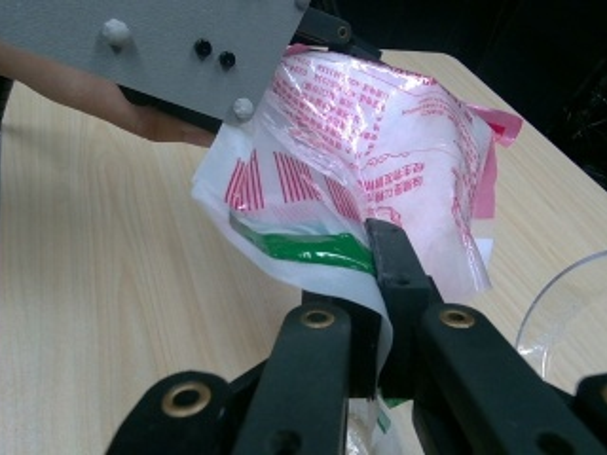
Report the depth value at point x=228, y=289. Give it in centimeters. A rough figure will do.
The camera is 28 cm from point x=228, y=289.
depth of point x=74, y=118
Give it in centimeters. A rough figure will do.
Roughly 36 cm.
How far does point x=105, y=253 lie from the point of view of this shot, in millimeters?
Approximately 280 mm.
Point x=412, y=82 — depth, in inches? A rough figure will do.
The camera is 6 in from point x=412, y=82.
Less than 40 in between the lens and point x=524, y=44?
no
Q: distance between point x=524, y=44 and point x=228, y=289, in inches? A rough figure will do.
approx 60 in
